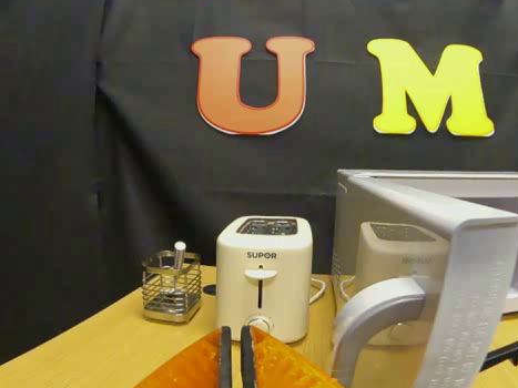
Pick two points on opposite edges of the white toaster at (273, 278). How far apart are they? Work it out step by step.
Actual size ≈ 11.0 cm
Endpoints: (217, 277), (310, 279)
Apparent size = sqrt((310 - 217)^2 + (279 - 277)^2) = 93 px
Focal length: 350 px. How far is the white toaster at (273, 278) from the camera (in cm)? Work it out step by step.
Distance = focal length * actual size / apparent size = 350 * 11.0 / 93 = 41.4 cm
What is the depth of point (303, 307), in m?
0.399
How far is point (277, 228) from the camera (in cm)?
47.2
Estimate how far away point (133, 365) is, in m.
0.349
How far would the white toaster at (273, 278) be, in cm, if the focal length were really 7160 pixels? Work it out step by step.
Distance = focal length * actual size / apparent size = 7160 * 11.0 / 93 = 846.9 cm
